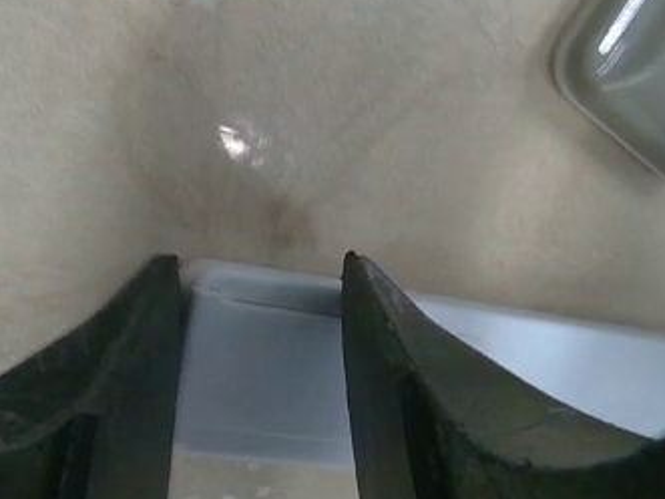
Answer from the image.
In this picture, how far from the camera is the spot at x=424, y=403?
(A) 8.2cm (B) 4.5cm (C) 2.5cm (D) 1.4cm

A

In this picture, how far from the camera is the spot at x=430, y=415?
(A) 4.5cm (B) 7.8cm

B

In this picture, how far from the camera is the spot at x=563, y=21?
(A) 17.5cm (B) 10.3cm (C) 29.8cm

A

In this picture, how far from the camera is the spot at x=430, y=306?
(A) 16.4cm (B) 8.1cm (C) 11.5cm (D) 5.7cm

A

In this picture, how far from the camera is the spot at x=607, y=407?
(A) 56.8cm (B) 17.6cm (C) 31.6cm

B

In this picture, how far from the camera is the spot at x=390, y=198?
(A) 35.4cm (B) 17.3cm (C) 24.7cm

B

